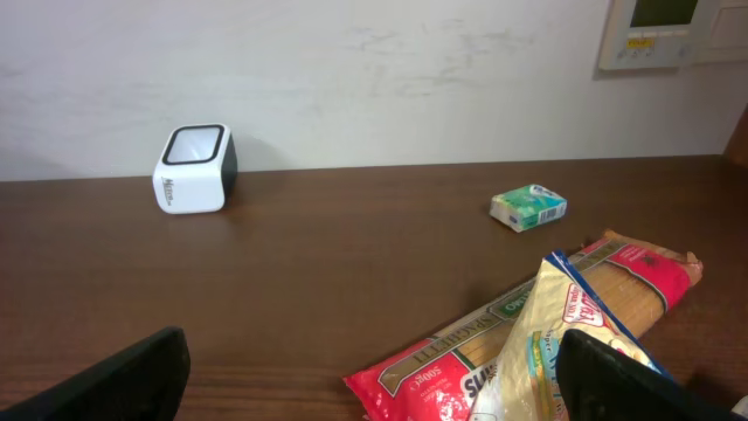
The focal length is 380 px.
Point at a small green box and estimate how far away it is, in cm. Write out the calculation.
Position in the image: (528, 206)
Edges: (495, 217), (559, 196)
Size in pixels = sqrt((559 - 495)^2 + (217 - 196)^2) = 67 px
True size: about 8.5 cm
Distance from the camera = focal length * true size / size in pixels = 380 * 8.5 / 67 = 48.2 cm
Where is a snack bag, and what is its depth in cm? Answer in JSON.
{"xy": [520, 393], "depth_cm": 20.9}
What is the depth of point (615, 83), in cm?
56.5
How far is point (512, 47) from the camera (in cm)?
54.1
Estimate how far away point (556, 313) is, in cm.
22.6
